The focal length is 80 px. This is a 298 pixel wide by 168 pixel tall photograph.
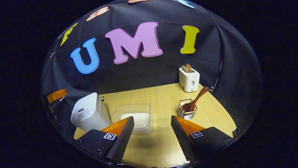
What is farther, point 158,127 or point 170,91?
point 170,91

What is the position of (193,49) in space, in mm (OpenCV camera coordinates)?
(365, -349, 467)

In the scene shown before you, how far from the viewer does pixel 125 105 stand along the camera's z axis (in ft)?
1.27

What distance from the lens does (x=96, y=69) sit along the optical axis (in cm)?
48.3

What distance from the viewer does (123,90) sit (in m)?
0.71

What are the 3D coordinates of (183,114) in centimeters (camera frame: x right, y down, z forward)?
(16.0, 14.9, 29.8)

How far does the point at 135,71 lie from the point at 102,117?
0.43 m

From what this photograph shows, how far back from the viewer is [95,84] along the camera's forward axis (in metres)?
0.59

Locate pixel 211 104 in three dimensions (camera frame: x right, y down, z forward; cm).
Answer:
(41.0, 13.9, 35.2)

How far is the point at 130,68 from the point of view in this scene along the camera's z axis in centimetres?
53.1

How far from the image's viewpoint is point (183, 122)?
10.7 cm

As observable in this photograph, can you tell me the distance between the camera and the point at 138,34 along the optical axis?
0.36 meters

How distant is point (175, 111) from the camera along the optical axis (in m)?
0.40

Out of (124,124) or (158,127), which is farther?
(158,127)

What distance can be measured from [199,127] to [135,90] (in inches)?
26.63

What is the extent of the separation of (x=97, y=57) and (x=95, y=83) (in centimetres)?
29.6

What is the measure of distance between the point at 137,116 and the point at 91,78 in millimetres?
557

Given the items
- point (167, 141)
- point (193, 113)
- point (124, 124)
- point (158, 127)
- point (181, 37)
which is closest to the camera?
point (124, 124)

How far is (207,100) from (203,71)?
13.26 inches

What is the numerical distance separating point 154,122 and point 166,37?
604 mm

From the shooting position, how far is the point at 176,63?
0.56m

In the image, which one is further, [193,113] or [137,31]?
[137,31]

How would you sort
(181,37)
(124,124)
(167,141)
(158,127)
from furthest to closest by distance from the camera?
(181,37) → (158,127) → (167,141) → (124,124)
